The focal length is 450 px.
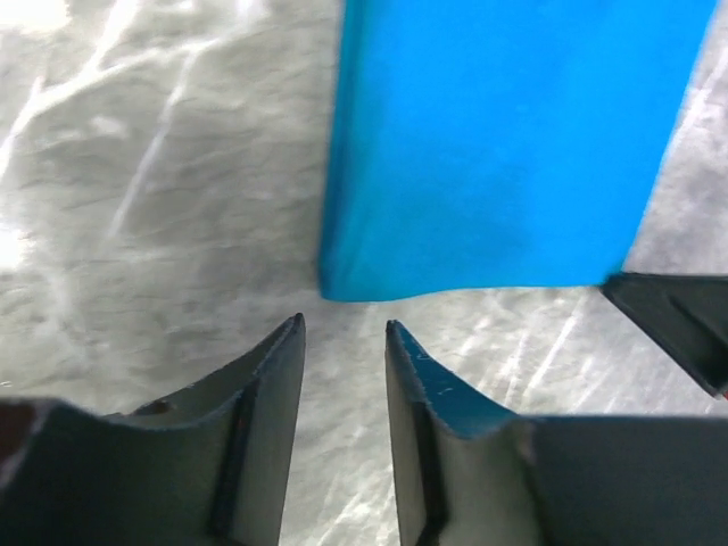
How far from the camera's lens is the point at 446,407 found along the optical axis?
78mm

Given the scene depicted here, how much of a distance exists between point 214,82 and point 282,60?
0.076ft

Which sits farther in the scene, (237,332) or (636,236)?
(636,236)

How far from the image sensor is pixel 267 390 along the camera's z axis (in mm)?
96

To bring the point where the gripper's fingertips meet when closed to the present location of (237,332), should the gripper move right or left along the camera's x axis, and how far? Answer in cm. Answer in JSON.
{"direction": "left", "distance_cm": 4.0}

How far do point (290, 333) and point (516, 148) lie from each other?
0.139 metres

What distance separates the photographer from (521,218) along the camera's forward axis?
0.219 m

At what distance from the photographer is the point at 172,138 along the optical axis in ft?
0.431

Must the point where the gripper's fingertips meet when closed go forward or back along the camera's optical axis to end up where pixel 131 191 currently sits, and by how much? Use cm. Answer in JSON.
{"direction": "back", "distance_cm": 1.9}

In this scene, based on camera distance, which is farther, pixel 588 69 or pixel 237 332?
pixel 588 69

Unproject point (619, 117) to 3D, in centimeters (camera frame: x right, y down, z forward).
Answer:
(13.5, -8.3, 23.2)

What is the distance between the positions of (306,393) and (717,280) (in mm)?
227

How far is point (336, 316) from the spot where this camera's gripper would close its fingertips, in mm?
36

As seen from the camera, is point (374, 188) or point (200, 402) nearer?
point (200, 402)

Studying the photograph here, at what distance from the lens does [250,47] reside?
0.442 ft

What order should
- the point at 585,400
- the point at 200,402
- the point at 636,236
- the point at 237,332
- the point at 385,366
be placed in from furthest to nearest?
the point at 585,400, the point at 636,236, the point at 385,366, the point at 237,332, the point at 200,402

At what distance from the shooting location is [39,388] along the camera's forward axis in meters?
0.134

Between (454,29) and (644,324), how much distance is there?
0.198 meters

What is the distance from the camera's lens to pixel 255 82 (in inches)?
5.46

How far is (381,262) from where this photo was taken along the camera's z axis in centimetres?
18.3

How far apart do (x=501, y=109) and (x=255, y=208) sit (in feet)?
0.371

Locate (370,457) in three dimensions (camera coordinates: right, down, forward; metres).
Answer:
(0.004, 0.092, 0.224)

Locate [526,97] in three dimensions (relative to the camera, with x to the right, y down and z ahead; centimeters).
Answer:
(7.2, -7.8, 19.4)

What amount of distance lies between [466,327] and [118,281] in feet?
0.535

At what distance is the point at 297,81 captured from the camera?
0.146 metres

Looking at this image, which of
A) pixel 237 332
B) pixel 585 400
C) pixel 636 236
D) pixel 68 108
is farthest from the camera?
pixel 585 400

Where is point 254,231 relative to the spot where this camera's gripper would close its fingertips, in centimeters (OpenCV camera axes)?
(-3.2, -3.3, 0.5)
